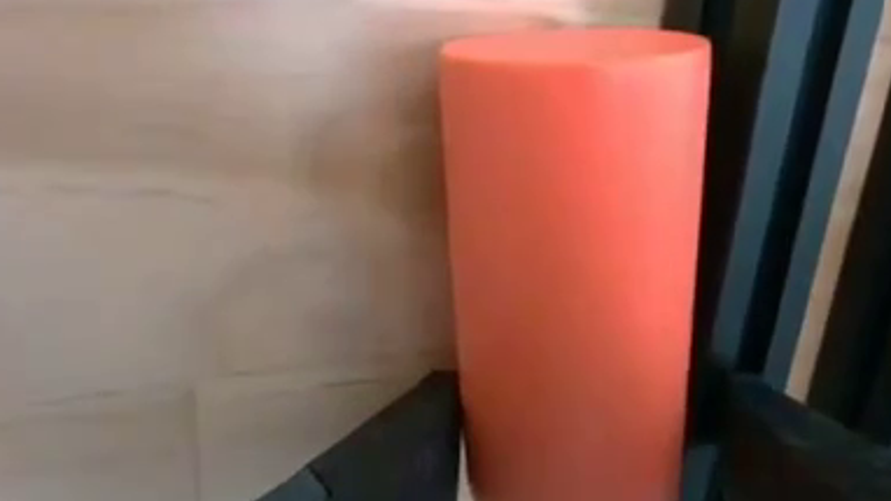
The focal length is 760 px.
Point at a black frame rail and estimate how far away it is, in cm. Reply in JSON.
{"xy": [815, 129], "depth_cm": 11.2}
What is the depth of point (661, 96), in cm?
8.0
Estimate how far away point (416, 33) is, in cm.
9.2
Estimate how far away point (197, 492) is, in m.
0.10
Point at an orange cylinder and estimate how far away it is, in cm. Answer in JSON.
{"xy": [577, 283], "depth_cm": 8.5}
